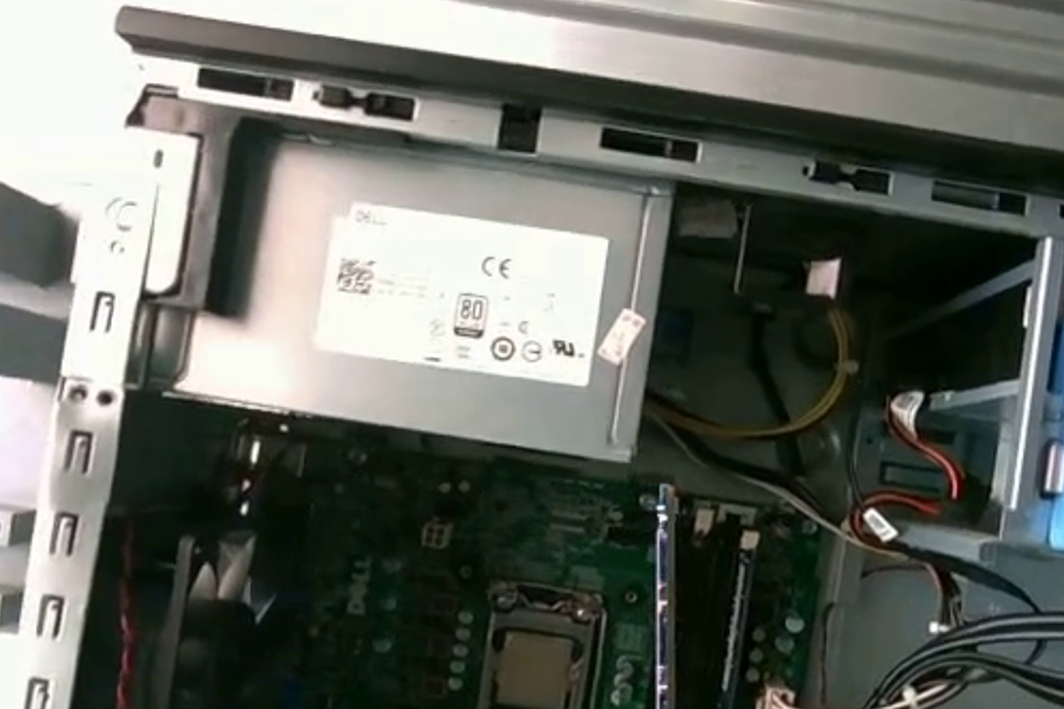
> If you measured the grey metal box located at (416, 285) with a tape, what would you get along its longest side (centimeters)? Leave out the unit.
11.7
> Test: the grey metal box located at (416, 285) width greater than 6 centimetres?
yes
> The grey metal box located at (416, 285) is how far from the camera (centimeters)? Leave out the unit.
23.9
